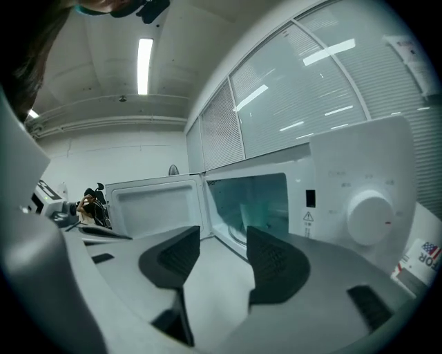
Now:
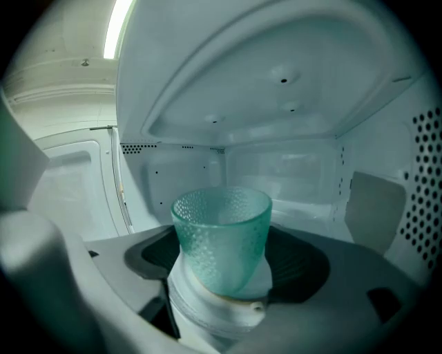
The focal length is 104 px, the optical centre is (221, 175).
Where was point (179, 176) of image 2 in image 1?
[231, 194]
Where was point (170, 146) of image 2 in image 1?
[226, 179]
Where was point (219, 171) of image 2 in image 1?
[251, 189]
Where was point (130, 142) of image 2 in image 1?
[210, 179]
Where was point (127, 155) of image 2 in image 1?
[209, 186]
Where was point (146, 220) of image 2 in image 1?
[217, 217]
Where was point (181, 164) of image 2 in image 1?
[231, 188]
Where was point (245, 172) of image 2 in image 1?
[267, 189]
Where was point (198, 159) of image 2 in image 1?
[239, 184]
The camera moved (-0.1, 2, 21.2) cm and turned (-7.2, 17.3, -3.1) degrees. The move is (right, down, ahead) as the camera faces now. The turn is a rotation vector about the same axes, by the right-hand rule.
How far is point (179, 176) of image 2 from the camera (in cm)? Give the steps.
Match in image 1: (231, 194)
Lens distortion: small
Corrected for the turn = (231, 194) rotated by (7.2, -17.3, 3.1) degrees = (199, 181)
Shift in x = 199 − 179 = 20 px
Pixels from centre = 199 − 221 = -22 px
Depth = (focal length × move right − pixels from centre × move ahead) / shift = (104 × (-0.1) − (-22) × 21.2) / 20 = (-10.4 − (-466.4)) / 20 = 456 / 20 = 22.8 cm
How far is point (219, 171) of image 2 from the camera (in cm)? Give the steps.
Match in image 1: (251, 189)
Lens distortion: small
Corrected for the turn = (251, 189) rotated by (7.2, -17.3, 3.1) degrees = (218, 176)
Shift in y = 176 − 171 = 5 px, too small to triangulate
Depth ≈ 31.1 cm
